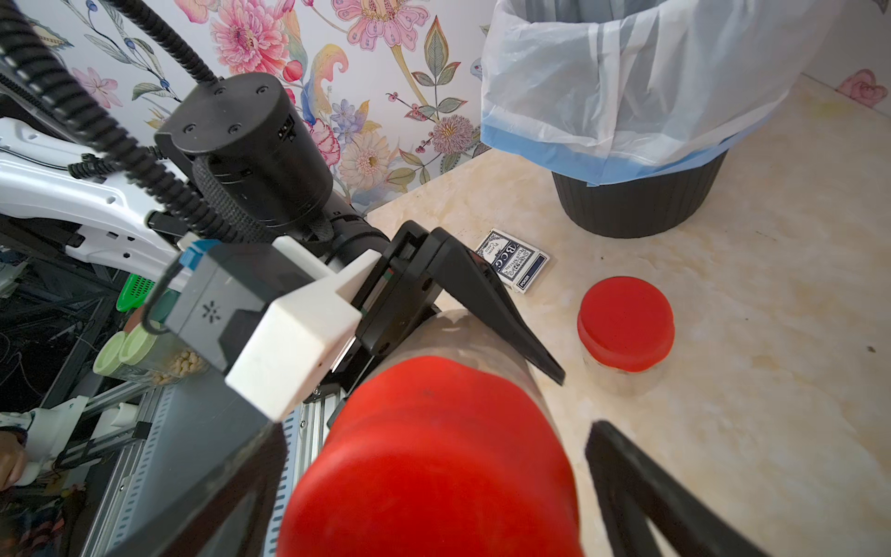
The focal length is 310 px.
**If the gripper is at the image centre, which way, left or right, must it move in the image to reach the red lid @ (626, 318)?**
right

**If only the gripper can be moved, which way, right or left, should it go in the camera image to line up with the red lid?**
right

